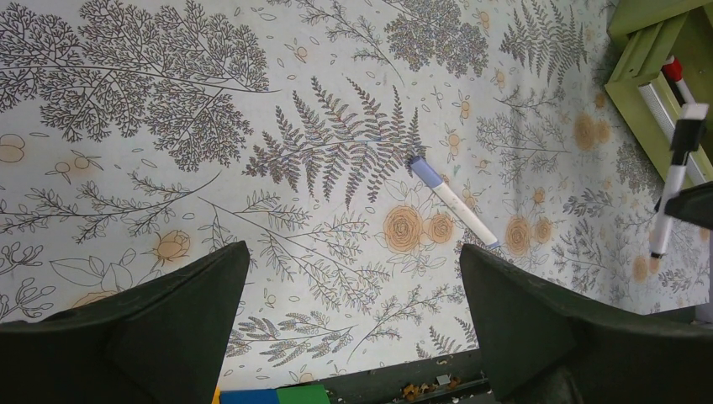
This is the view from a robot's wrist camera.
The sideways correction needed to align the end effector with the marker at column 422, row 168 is 5.6 centimetres to the right.
